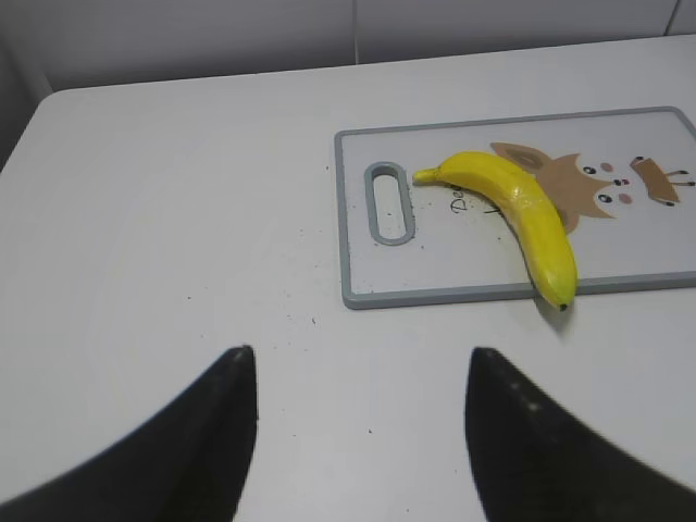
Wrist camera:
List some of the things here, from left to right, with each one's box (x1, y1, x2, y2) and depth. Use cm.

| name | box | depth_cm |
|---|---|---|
| gray cutting board | [335, 108, 696, 309] | 50.0 |
| yellow banana | [413, 151, 577, 311] | 42.8 |

